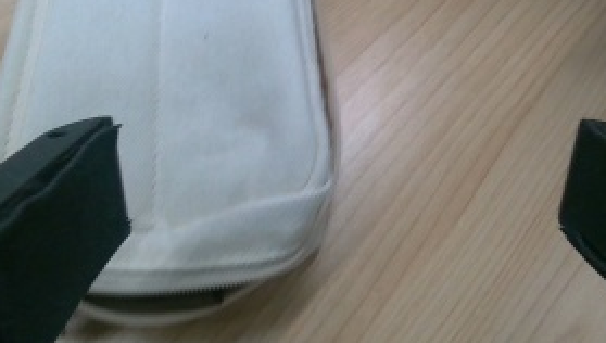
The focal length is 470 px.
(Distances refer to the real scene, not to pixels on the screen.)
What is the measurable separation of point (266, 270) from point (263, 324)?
2.9 cm

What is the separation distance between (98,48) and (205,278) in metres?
0.089

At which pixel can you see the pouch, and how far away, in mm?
(168, 68), 156 mm

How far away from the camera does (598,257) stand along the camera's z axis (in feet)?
0.268

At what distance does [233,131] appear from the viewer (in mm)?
146

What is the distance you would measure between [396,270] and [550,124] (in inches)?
3.93

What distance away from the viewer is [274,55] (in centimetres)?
15.4

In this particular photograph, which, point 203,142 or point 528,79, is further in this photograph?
point 528,79

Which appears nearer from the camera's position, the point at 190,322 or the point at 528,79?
the point at 190,322

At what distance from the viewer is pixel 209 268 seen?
136 millimetres

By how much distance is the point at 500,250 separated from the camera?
0.578 ft

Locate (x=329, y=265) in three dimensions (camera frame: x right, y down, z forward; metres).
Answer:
(0.009, 0.033, 0.169)

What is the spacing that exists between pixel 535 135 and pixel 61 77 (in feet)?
0.615

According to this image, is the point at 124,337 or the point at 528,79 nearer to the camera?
the point at 124,337

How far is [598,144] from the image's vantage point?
8.1 cm

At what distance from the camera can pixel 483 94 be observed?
8.20 inches

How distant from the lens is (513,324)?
16.4cm

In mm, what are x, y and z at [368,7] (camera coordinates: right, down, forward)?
(32, -81, 227)
